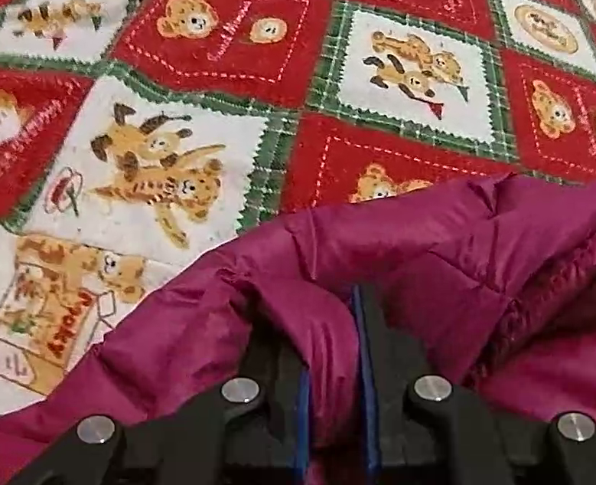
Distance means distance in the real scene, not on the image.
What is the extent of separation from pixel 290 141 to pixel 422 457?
12.6 cm

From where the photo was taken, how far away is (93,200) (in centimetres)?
14.2

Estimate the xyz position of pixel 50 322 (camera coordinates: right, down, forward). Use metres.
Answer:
(-0.069, 0.024, 0.119)

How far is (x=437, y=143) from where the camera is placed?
18.4 cm

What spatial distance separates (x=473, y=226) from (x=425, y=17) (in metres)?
0.17

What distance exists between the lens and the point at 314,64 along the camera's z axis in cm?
19.7

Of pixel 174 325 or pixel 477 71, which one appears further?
pixel 477 71

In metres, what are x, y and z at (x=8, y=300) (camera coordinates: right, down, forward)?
(-0.086, 0.020, 0.120)

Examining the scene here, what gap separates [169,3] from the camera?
8.15 inches

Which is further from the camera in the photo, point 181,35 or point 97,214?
point 181,35

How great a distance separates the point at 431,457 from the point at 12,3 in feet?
0.93

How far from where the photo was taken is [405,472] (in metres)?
0.07

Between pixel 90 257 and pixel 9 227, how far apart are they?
0.109 feet

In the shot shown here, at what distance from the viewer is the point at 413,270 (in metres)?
0.12

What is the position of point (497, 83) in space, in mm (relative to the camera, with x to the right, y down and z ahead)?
(103, -79, 217)

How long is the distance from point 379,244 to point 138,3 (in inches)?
7.02

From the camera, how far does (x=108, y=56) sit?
0.597 ft

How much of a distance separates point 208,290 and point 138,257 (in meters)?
0.04

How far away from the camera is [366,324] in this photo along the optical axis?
0.10 meters

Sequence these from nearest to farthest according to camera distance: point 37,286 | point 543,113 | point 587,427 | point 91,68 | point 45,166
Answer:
point 587,427
point 37,286
point 45,166
point 91,68
point 543,113

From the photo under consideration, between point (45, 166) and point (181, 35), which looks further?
point (181, 35)

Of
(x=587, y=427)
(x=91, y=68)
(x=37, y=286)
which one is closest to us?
(x=587, y=427)

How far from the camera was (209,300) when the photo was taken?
0.10 metres
